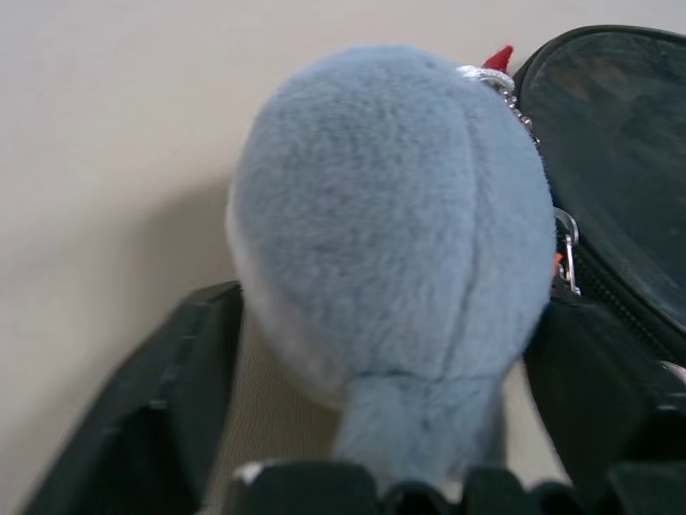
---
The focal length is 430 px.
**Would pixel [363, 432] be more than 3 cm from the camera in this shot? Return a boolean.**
True

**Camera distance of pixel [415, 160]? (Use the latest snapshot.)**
7.1 cm

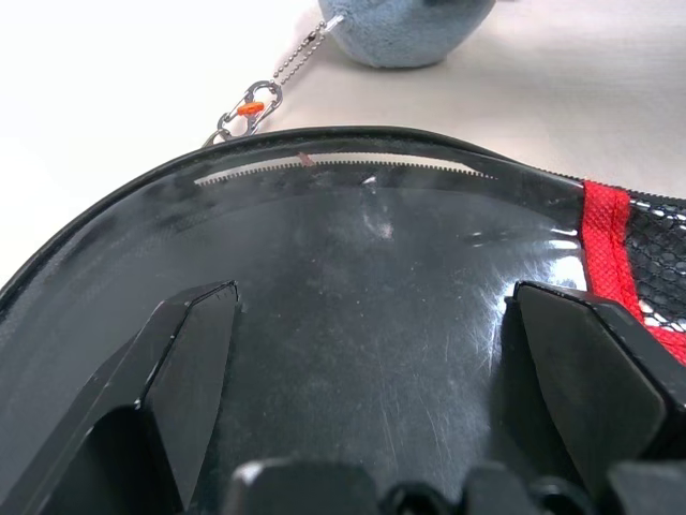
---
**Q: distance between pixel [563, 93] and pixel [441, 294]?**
13.3 cm

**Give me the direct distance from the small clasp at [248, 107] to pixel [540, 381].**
14.1 cm

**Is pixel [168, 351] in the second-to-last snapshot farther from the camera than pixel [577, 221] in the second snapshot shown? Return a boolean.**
False

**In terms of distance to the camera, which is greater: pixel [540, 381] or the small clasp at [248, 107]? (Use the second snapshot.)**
The small clasp at [248, 107]

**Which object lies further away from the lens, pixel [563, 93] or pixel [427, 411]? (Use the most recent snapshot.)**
Pixel [563, 93]

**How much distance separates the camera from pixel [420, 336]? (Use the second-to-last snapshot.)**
6.5 cm

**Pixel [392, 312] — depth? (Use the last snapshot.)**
10.5 cm

